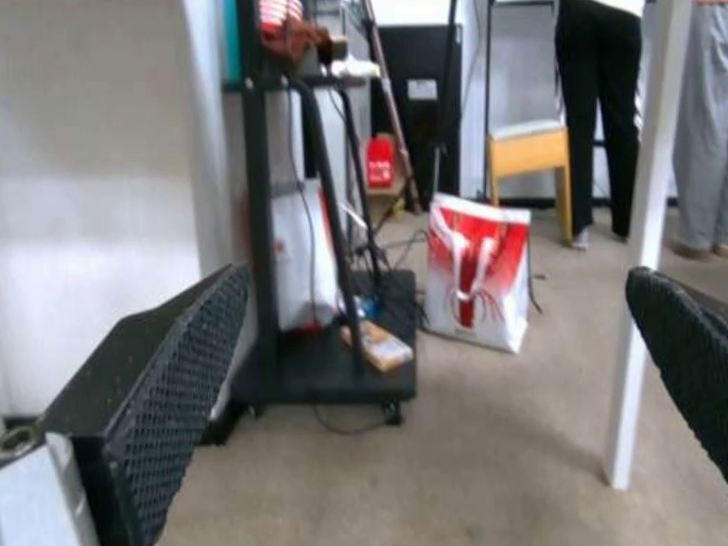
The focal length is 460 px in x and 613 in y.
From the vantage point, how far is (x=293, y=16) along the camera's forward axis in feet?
3.16

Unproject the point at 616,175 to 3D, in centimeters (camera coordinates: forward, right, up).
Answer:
(203.4, 117.5, 33.9)

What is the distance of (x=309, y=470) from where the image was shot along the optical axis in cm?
91.3

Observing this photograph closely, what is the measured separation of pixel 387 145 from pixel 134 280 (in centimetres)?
169.9

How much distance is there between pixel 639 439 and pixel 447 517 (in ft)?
1.51

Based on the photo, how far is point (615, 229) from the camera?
2136mm

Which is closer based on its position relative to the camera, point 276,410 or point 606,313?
point 276,410

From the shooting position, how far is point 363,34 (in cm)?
259.2

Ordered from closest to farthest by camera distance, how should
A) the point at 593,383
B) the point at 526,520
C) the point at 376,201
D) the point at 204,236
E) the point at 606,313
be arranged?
the point at 526,520, the point at 204,236, the point at 593,383, the point at 606,313, the point at 376,201

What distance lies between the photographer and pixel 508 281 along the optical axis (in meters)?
1.22

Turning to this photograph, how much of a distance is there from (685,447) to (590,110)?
136.5 cm

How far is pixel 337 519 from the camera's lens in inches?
31.59

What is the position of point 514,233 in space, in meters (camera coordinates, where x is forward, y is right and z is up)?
(1.202, 0.405, 0.078)

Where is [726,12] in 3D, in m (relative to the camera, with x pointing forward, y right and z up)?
(1.663, 1.420, 0.766)

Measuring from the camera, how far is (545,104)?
2659 mm

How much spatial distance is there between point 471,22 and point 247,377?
7.143ft

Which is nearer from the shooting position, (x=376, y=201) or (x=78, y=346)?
(x=78, y=346)

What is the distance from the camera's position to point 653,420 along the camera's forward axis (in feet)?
3.20

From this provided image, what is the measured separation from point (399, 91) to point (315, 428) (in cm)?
197.5

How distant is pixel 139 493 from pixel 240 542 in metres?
0.78

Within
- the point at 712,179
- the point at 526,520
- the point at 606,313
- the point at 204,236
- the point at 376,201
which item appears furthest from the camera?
the point at 376,201

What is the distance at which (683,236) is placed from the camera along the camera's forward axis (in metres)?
1.90

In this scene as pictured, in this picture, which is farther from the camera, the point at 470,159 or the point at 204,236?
the point at 470,159
